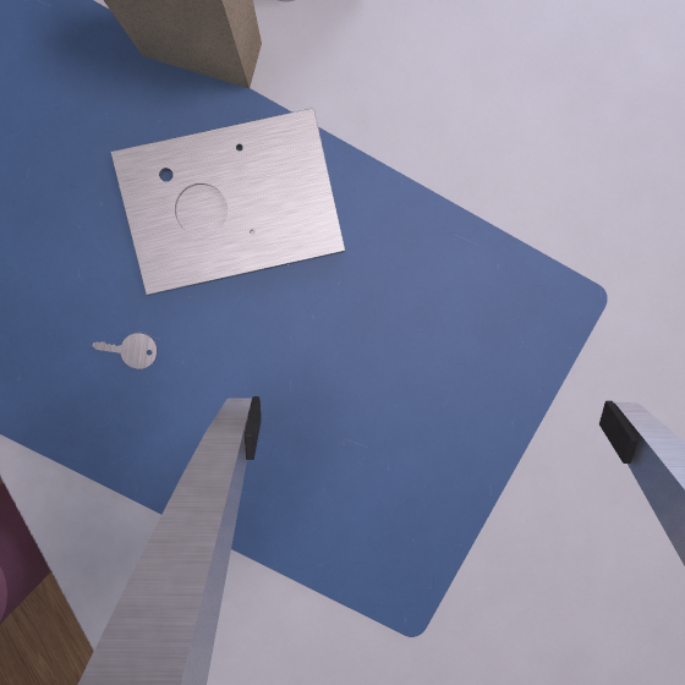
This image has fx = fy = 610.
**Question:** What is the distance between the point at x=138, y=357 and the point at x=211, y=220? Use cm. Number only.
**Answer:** 11.1

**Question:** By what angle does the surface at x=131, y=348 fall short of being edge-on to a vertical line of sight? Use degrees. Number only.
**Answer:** 90

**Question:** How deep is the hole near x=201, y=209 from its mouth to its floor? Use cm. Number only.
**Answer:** 0.5

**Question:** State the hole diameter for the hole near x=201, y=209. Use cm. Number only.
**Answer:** 3.7

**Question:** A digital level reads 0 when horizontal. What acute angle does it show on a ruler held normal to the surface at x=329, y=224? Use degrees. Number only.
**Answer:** 90

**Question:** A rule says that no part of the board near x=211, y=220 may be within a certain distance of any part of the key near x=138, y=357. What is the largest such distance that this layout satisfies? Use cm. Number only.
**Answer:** 2.8

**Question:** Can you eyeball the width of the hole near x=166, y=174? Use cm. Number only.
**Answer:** 1.0

